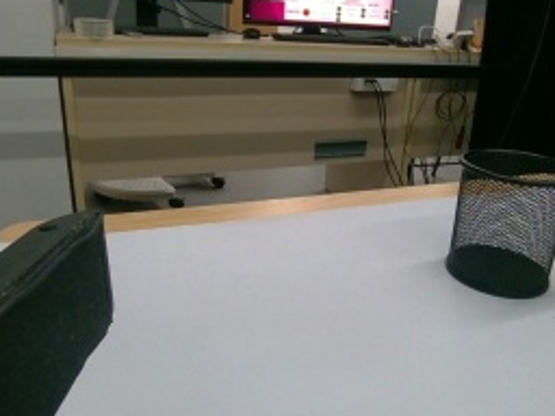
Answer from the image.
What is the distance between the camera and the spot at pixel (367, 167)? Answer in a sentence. The camera is separated from the spot at pixel (367, 167) by 185.4 centimeters.
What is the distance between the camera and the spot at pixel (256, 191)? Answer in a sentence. The camera is separated from the spot at pixel (256, 191) by 228.3 centimeters.
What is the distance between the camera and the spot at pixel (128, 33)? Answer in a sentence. The camera is separated from the spot at pixel (128, 33) by 139.1 centimeters.
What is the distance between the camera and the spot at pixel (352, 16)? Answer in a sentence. The camera is separated from the spot at pixel (352, 16) by 181.2 centimeters.
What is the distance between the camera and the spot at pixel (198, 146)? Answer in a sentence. The camera is separated from the spot at pixel (198, 146) by 150.0 centimeters.
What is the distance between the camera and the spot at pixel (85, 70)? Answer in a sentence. The camera is separated from the spot at pixel (85, 70) by 101.6 centimeters.
